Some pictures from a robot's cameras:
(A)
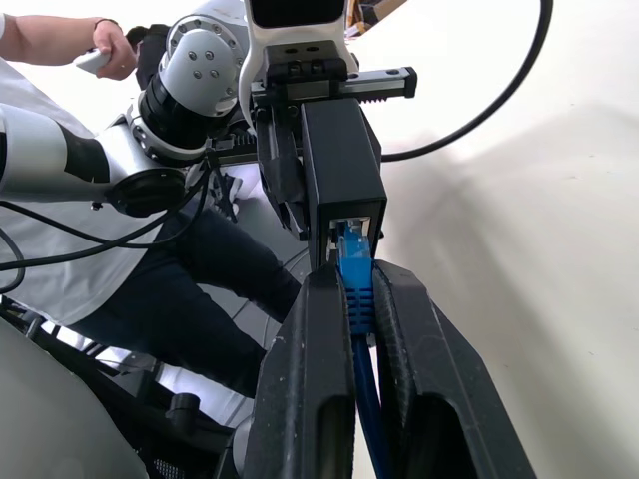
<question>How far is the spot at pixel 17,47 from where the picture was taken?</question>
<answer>About 31.4 inches</answer>
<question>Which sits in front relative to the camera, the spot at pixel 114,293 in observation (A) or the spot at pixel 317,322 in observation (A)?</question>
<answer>The spot at pixel 317,322 in observation (A)</answer>
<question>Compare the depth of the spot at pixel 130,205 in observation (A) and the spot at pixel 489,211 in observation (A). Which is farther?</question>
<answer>The spot at pixel 130,205 in observation (A)</answer>
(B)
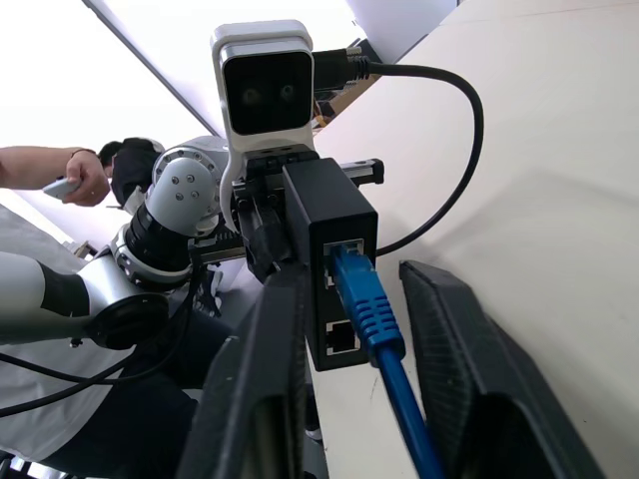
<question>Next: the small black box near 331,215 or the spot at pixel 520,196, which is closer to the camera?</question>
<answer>The small black box near 331,215</answer>
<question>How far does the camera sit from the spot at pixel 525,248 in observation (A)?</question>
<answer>About 9.2 inches</answer>
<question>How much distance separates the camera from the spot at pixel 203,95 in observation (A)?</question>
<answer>About 10.5 inches</answer>
